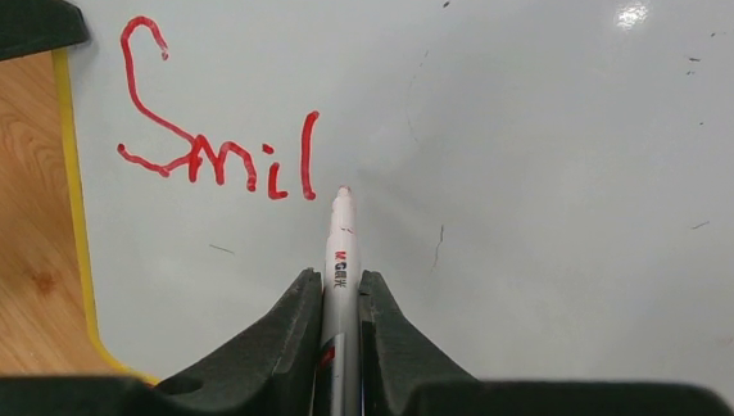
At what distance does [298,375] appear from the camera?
0.091 m

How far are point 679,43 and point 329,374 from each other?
13.2 cm

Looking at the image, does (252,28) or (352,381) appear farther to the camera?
(252,28)

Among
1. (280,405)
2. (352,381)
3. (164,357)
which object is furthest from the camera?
(164,357)

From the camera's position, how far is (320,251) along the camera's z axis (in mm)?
223

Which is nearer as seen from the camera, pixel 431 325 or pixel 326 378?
pixel 326 378

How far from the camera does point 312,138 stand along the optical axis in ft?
0.647

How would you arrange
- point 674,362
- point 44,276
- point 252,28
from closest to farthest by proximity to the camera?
point 252,28 < point 674,362 < point 44,276

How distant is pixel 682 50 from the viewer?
15.6 cm

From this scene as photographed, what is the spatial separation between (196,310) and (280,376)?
0.623 ft

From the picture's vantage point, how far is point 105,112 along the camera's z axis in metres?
0.212

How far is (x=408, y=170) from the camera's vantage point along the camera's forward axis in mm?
195

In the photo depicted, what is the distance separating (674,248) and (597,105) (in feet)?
0.193

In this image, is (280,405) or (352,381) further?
(352,381)

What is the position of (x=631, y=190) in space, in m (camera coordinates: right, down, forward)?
(0.086, -0.006, 0.179)

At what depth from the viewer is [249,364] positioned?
0.084 metres

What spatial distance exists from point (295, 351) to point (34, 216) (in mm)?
345

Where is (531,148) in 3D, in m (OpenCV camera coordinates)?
(0.054, -0.019, 0.180)

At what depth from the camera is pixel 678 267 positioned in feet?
0.621

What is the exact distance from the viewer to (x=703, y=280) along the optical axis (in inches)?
7.47

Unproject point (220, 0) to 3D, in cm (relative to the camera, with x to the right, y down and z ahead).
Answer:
(-4.8, -6.7, 17.9)

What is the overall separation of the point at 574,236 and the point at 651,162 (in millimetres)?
35
